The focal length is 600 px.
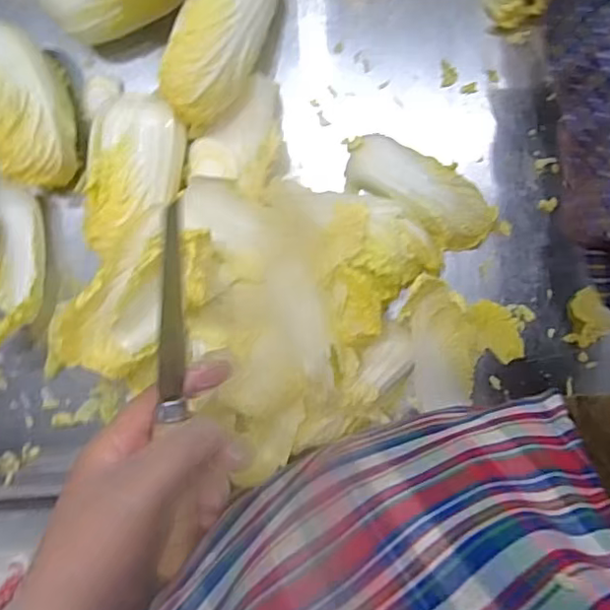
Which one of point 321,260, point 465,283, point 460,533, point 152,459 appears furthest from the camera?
point 465,283

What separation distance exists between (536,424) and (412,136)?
1.078 feet

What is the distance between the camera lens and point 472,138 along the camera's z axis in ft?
1.631

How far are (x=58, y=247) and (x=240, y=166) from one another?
0.174 metres

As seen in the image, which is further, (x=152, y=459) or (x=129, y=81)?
(x=129, y=81)

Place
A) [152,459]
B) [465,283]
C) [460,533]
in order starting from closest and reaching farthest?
[460,533] → [152,459] → [465,283]

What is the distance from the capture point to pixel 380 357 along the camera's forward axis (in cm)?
47.9

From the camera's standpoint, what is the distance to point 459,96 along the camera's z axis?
1.639 feet

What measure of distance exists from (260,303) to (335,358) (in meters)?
0.072

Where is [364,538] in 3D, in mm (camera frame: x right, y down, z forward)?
(22, 77, 218)

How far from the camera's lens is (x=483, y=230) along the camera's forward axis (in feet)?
1.568

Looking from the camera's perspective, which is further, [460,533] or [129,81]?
[129,81]

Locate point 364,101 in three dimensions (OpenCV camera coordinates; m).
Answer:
(0.053, -0.183, 0.505)

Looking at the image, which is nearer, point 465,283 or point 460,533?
point 460,533

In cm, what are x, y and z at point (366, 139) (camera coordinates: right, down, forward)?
(5.4, -14.4, 49.4)

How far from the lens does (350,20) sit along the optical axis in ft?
1.670

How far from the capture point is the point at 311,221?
0.452 meters

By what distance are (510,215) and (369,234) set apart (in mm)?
136

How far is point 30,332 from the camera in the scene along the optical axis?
0.539 meters

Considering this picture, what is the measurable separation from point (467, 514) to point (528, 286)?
1.094ft

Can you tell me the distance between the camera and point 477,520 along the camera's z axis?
0.198m

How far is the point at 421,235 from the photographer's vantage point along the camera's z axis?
46.0cm

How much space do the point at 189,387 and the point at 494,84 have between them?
362mm
